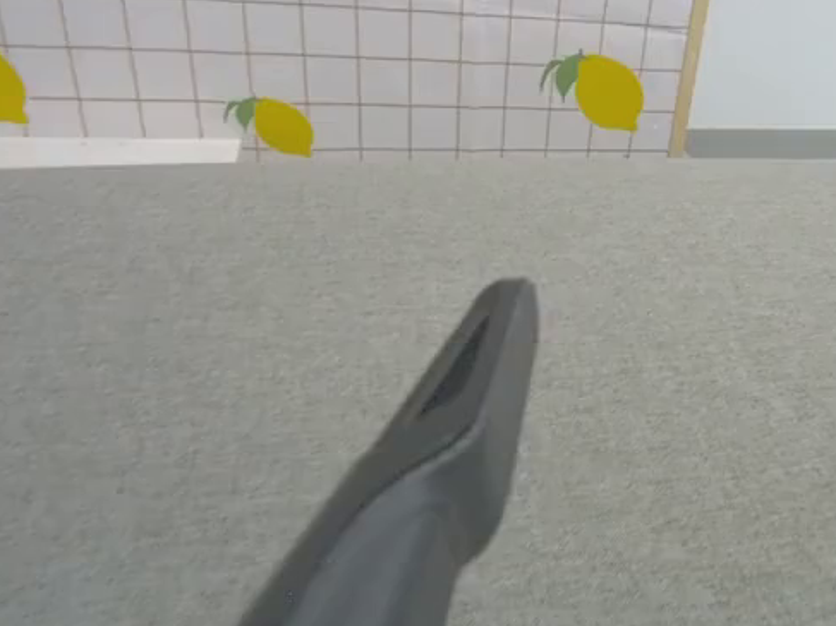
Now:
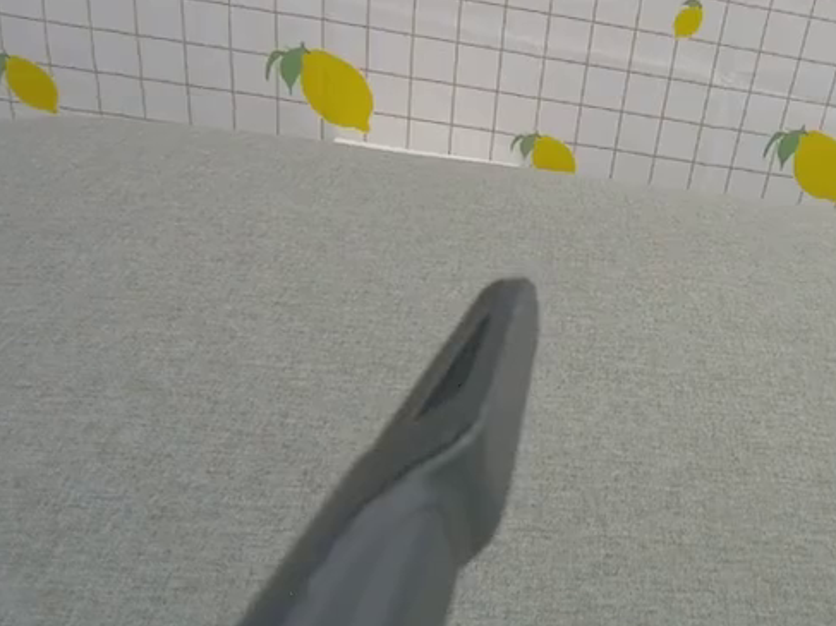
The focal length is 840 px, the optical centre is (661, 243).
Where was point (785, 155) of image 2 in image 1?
[564, 86]
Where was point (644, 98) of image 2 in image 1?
[383, 38]
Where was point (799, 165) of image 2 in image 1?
[582, 95]
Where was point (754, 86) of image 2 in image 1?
[514, 9]
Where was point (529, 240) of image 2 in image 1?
[113, 297]
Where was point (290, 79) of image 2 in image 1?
out of view
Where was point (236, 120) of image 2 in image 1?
out of view
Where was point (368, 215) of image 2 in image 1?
out of view
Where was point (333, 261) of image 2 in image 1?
out of view
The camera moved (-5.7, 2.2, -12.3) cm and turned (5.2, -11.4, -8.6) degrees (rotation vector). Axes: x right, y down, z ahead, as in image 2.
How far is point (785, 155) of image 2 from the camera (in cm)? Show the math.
Match in image 1: (564, 86)
Lens distortion: small
Without the rotation = (564, 86) rotated by (-5.2, 11.4, 8.6) degrees = (750, 164)
Disparity in x = 750 - 785 = -35 px
Pixels from centre = 750 - 661 = 89 px
Depth = (focal length * move right - pixels from centre * move ahead) / disparity = (840 * (-5.7) - 89 * (-12.3)) / (-35) = (-4788 - (-1094.7)) / (-35) = -3693.3 / (-35) = 105.5 cm
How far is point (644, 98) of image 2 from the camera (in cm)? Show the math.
Match in image 1: (383, 38)
Lens distortion: small
Without the rotation = (383, 38) rotated by (-5.2, 11.4, 8.6) degrees = (588, 99)
Disparity in x = 588 - 644 = -56 px
Pixels from centre = 588 - 661 = -73 px
Depth = (focal length * move right - pixels from centre * move ahead) / disparity = (840 * (-5.7) - (-73) * (-12.3)) / (-56) = (-4788 - 897.9) / (-56) = -5685.9 / (-56) = 101.5 cm
